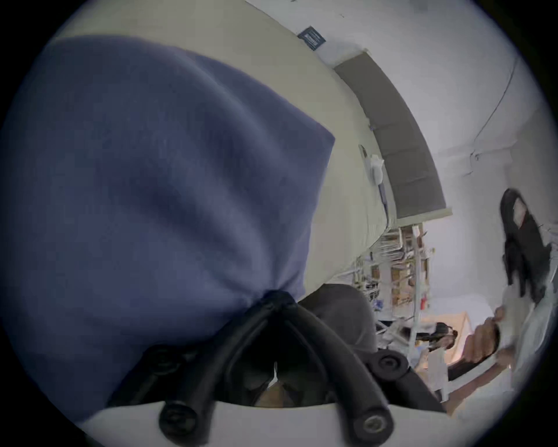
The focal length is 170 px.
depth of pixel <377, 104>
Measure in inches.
Approximately 25.8 inches
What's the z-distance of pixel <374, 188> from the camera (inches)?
Approximately 19.8 inches
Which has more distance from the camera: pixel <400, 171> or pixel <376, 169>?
Pixel <400, 171>
